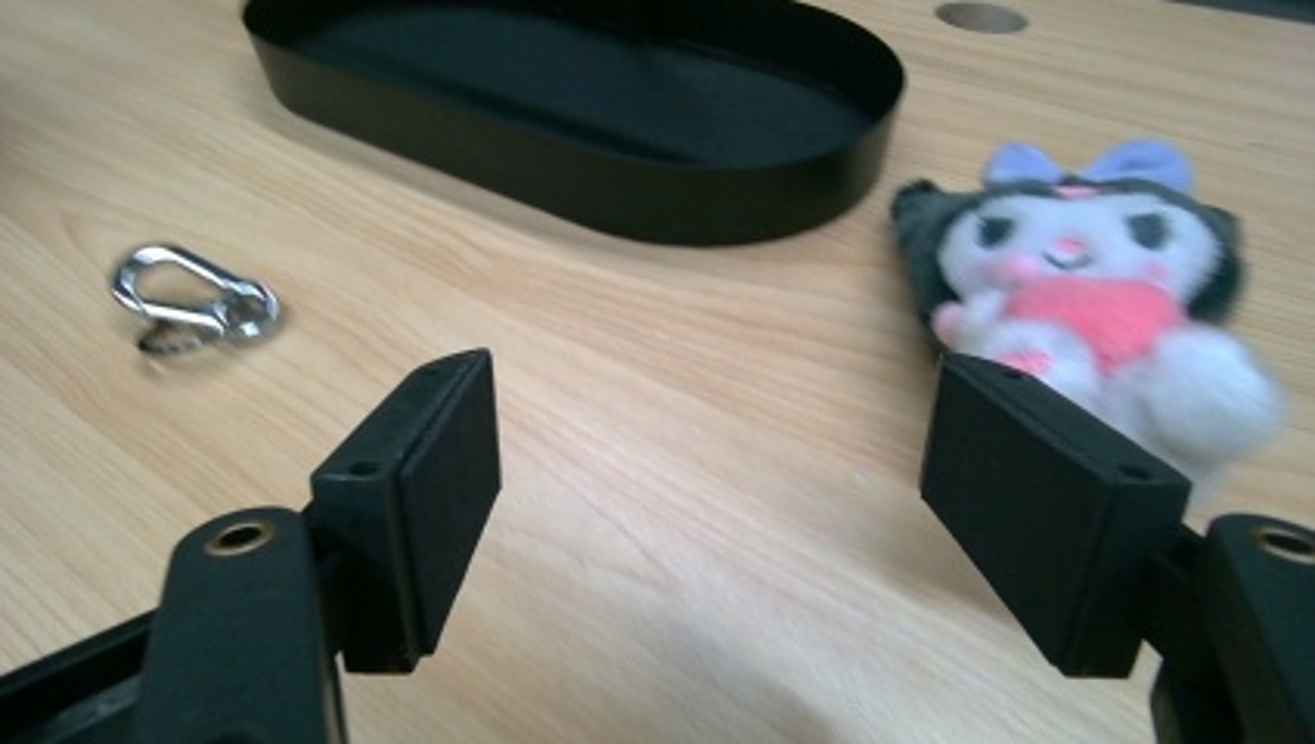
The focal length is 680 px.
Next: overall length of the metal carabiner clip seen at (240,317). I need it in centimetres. 4.3 centimetres
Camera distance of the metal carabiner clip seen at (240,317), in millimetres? 191 millimetres
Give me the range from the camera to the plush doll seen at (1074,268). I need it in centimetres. 14.8 centimetres
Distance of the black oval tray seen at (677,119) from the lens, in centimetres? 28.1 centimetres
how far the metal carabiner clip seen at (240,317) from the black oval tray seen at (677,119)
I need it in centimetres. 18.0 centimetres
